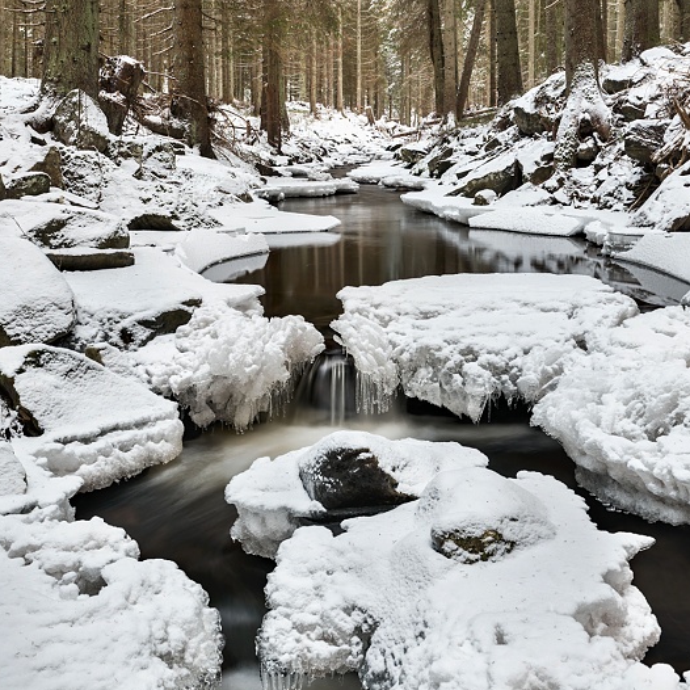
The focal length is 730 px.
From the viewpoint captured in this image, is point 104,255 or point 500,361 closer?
point 500,361

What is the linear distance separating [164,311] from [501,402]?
309cm

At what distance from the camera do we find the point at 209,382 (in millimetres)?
6049

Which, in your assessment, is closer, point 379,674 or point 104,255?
point 379,674

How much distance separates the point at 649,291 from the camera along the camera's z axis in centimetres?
896

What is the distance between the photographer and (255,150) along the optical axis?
24.0 m

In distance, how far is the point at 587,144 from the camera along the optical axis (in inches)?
577

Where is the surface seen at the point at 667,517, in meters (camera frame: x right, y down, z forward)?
(1.95, 1.05, 4.30)

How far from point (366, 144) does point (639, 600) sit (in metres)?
45.4

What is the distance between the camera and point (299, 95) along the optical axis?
57414 millimetres

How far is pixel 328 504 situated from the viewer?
4.14 metres

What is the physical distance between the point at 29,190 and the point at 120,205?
1884 millimetres

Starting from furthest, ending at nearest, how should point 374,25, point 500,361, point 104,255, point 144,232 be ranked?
point 374,25 > point 144,232 > point 104,255 > point 500,361

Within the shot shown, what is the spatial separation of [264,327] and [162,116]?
438 inches

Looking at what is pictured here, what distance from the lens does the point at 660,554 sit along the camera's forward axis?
3.99 metres

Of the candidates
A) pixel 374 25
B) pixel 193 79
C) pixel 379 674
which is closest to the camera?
pixel 379 674

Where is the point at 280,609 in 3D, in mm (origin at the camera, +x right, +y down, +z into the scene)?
(-308, 1253, 3362)

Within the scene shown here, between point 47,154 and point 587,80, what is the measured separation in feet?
34.4

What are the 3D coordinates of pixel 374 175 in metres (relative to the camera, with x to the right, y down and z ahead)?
(1.14, -6.43, 28.36)

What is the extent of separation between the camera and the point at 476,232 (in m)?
14.5

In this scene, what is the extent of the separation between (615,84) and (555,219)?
4.10m

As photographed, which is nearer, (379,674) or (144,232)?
(379,674)

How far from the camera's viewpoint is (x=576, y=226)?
42.9ft
